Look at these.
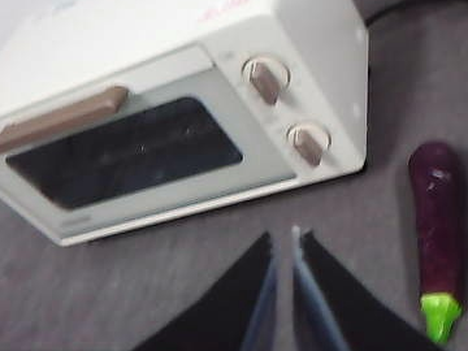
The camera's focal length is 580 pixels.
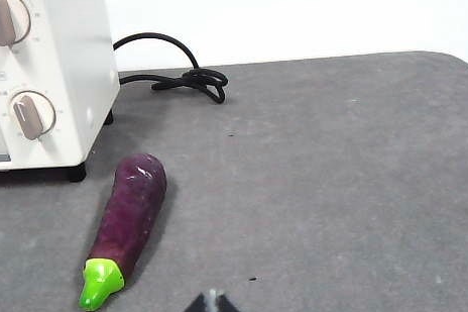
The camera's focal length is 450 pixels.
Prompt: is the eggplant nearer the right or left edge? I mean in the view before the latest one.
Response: Right.

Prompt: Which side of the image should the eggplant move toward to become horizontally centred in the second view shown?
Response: Right.

